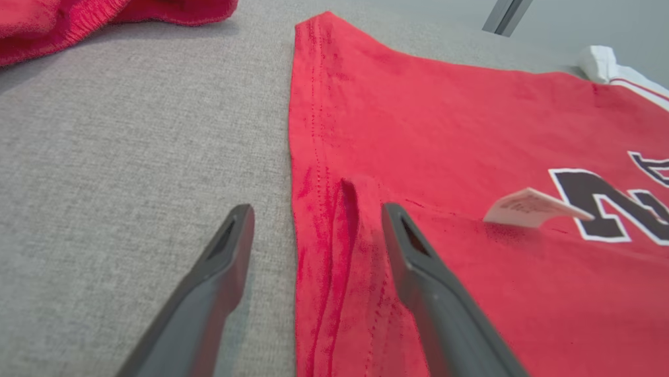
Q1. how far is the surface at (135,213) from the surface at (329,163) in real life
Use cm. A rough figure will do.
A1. 8

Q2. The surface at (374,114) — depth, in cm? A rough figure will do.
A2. 18

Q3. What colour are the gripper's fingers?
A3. The gripper's fingers are dark grey.

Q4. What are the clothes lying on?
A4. They are lying on a grey, textured, fabric-like surface.

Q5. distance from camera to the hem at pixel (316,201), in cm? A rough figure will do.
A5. 14

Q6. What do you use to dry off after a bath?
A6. A towel

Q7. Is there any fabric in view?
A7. Yes, there is fabric in view.

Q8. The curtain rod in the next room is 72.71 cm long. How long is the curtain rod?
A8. 72.71 cm

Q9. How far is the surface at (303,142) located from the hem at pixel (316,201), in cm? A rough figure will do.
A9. 4

